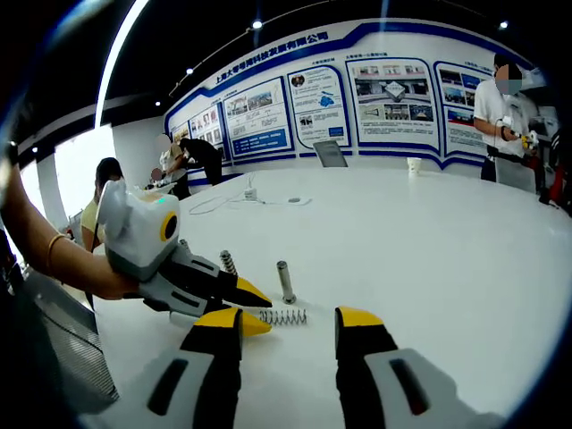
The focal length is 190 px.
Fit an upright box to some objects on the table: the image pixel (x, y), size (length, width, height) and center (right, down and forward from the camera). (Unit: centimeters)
metal bolt: [289, 297], [1.5, 0.6, 5.6], [0.1, 8.0, 20.3] cm

